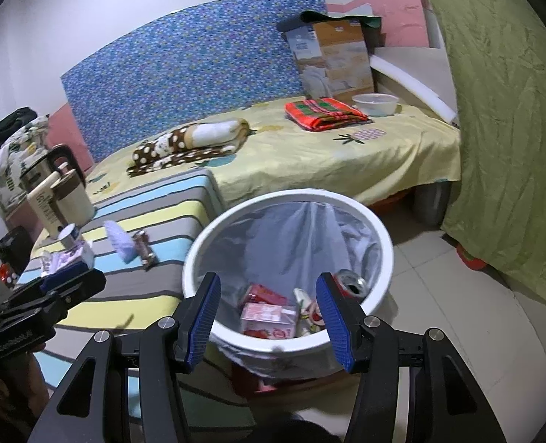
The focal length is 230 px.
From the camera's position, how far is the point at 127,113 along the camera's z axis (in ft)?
3.943

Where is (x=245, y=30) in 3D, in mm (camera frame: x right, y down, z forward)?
(-156, -1197, 1052)

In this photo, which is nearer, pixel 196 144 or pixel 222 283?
pixel 222 283

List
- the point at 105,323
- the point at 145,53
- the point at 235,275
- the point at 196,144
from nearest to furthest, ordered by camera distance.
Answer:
1. the point at 105,323
2. the point at 235,275
3. the point at 196,144
4. the point at 145,53

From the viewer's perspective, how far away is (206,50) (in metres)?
1.092

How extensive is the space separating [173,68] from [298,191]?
1.382 m

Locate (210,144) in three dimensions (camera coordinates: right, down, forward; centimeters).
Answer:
(-22.2, -27.6, 76.6)

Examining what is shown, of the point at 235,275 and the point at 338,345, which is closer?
the point at 338,345

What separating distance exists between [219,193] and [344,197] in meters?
0.322

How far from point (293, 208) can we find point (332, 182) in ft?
1.053

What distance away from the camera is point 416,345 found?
64 millimetres

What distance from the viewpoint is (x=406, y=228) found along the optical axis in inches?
34.96

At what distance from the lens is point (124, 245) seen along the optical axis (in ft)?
0.937

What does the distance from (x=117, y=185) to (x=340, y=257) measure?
0.905m

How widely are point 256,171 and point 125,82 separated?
1303 millimetres

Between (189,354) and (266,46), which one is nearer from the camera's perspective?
(189,354)

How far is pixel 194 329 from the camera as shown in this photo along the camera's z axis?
7.5 centimetres

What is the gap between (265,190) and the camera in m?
0.625

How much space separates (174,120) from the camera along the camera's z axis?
1319mm

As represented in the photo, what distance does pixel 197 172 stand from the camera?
1.624ft

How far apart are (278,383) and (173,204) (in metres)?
0.388

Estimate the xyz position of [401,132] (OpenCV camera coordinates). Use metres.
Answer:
(0.451, -0.311, 0.665)

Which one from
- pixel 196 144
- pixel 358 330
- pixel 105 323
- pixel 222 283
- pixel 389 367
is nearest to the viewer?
pixel 389 367
